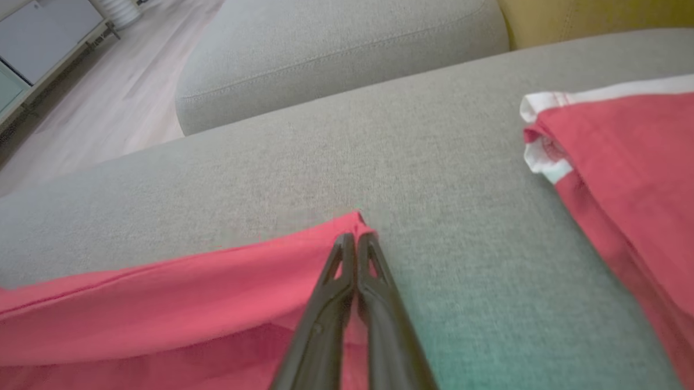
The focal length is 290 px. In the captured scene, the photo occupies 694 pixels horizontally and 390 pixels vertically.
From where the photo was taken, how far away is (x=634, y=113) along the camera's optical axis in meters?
0.12

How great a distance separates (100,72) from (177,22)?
64.1 centimetres

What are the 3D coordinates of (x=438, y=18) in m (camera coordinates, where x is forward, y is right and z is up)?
(0.394, 0.122, 0.235)

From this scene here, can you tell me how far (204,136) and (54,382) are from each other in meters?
0.24

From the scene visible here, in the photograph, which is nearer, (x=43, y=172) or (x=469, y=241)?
(x=469, y=241)

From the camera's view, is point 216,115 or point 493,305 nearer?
point 493,305

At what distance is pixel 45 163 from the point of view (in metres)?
1.39

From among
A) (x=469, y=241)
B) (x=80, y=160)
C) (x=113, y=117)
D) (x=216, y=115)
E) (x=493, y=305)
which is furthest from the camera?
(x=113, y=117)

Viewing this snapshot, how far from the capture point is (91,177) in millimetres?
327

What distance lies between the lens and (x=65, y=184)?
0.34 m

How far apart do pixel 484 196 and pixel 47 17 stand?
2.99 meters

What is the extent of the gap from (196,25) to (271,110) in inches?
78.65

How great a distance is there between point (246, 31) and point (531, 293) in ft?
1.79

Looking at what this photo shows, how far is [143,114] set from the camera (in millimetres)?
1347

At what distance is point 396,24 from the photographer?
0.40 m

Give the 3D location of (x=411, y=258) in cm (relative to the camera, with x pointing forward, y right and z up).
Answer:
(14.7, 3.4, -3.3)

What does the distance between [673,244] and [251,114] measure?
1.589 ft

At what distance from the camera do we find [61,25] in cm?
200.3

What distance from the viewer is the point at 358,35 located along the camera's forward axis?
16.24 inches

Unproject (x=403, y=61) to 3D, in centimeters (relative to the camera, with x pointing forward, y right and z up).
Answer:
(40.7, 7.8, 18.3)

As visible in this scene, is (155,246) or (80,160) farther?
(80,160)

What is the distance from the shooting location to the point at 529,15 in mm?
377

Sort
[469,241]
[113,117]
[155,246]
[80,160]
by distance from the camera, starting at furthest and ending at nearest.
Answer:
[113,117], [80,160], [155,246], [469,241]
